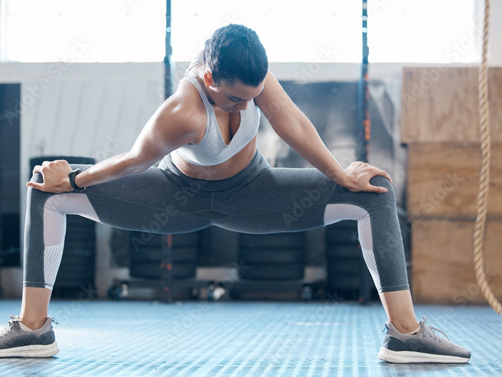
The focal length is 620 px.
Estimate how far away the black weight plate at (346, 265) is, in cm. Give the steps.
Opposite edges: (327, 265), (360, 266)
Real size ≈ 24.6 cm
Size in pixels = √((360 - 327)² + (266 - 265)²) = 33 px
Distance = focal length × real size / size in pixels = 620 × 24.6 / 33 = 462.2 cm
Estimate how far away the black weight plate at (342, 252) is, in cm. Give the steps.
Opposite edges: (326, 251), (361, 251)
Real size ≈ 26.2 cm
Size in pixels = 361 - 326 = 35 px
Distance = focal length × real size / size in pixels = 620 × 26.2 / 35 = 464.1 cm
